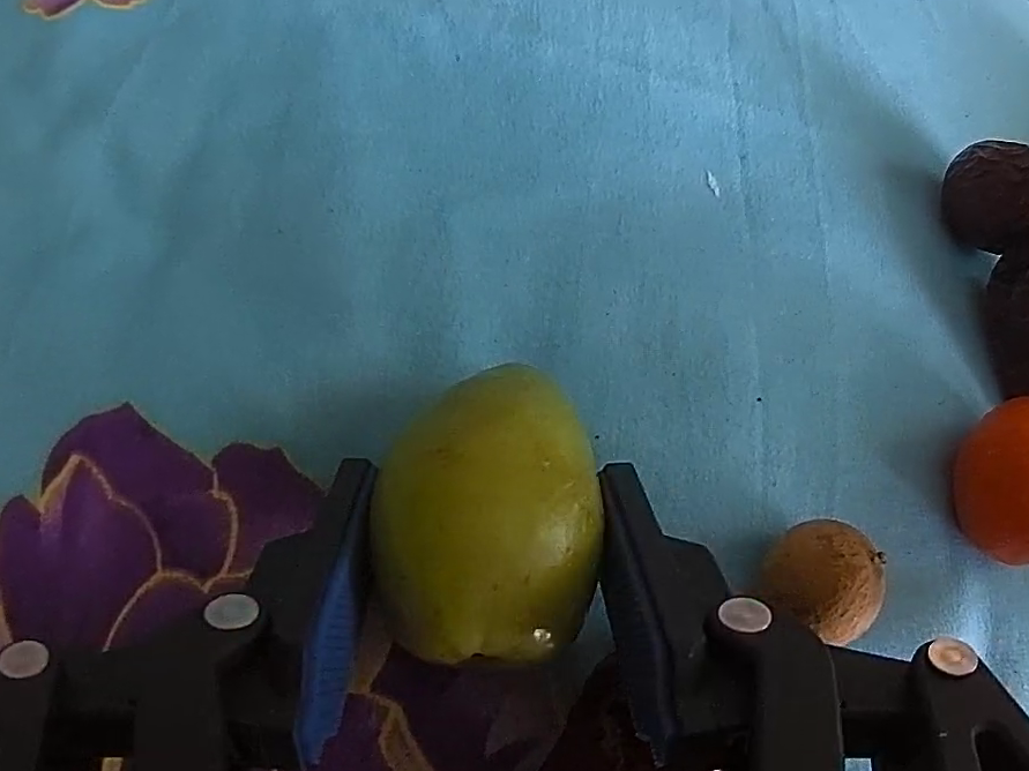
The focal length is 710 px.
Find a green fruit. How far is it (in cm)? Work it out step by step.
Pixel: (489, 498)
Edge pixels: (370, 516), (601, 512)
Size in the image = sqrt((601 - 370)**2 + (516 - 512)**2) = 231 px
Actual size ~ 3.4 cm
Depth = focal length * actual size / size in the image = 710 * 3.4 / 231 = 10.5 cm
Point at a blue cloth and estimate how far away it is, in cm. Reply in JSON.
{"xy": [251, 102], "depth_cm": 15.5}
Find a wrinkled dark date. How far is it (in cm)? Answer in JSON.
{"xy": [1001, 191], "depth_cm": 15.2}
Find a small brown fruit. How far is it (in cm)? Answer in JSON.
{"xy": [822, 576], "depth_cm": 10.6}
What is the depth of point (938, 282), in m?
0.162
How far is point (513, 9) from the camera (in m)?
0.179
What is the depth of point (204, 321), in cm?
13.1
